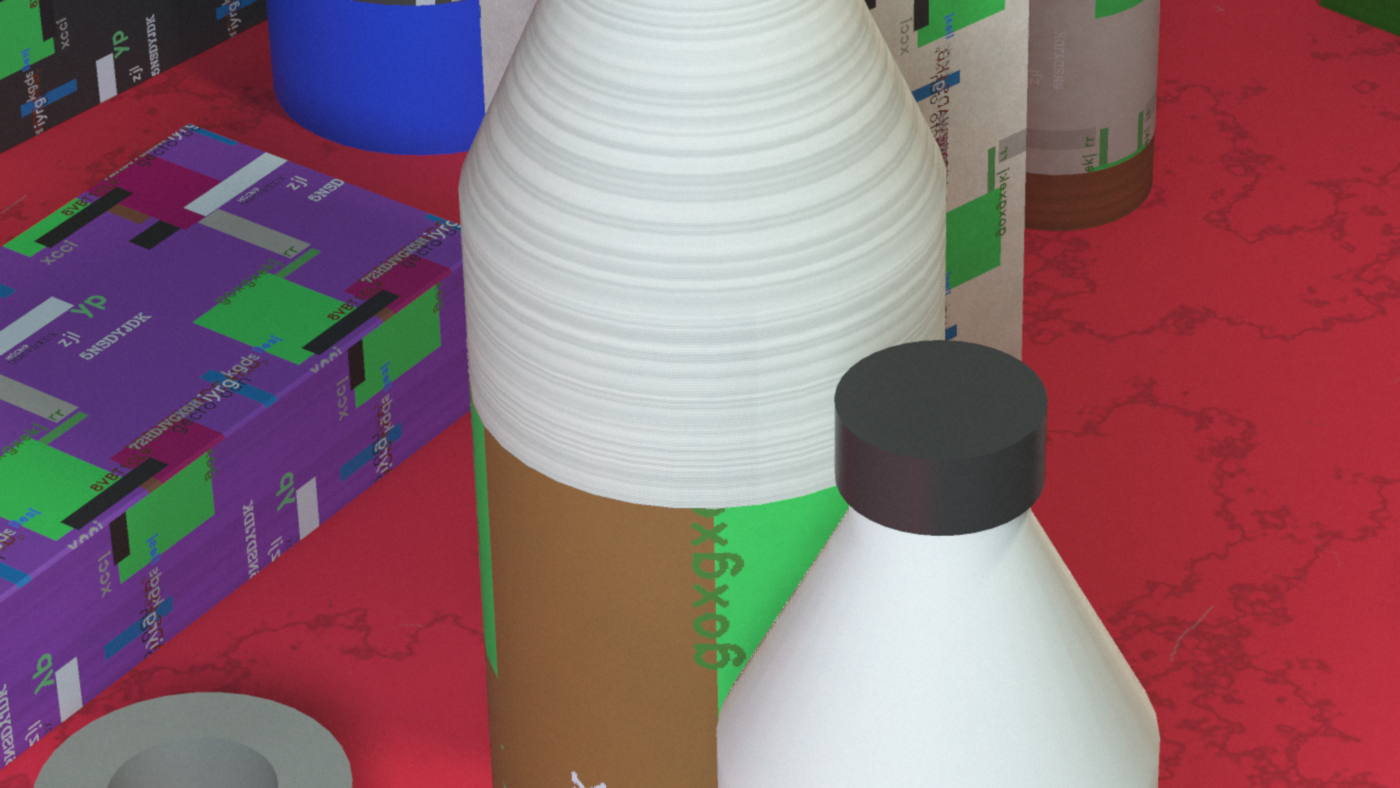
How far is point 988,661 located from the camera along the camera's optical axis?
26.33 inches

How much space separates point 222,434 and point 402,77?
17.2 cm

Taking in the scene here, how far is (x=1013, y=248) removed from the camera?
0.88m

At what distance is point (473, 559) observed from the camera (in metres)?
0.97

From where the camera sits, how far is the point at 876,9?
0.83m

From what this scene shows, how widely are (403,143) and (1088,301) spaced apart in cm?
16.9

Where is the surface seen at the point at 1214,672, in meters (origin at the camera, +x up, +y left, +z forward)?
(-0.055, -0.102, 0.933)

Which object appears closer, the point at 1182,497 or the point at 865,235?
the point at 865,235

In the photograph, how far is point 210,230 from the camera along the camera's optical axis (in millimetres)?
1005

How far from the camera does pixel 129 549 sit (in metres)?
0.93

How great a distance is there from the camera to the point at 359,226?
1.00 m

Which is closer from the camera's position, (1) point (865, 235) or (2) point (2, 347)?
(1) point (865, 235)

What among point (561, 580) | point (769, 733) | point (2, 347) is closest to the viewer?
point (769, 733)

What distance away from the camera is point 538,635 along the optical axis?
75.3 cm

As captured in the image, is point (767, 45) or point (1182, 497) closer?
point (767, 45)

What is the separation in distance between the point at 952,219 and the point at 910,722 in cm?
21.2

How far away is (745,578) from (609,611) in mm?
23

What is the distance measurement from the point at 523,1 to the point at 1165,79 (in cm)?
30.0

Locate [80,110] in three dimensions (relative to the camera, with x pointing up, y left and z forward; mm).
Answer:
(67, 147, 1120)

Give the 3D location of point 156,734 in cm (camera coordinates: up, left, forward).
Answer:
(-6.4, 10.3, 89.3)

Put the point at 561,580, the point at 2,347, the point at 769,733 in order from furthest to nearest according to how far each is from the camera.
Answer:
the point at 2,347
the point at 561,580
the point at 769,733

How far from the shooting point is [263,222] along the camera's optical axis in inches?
39.64

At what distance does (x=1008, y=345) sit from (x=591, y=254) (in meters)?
0.20
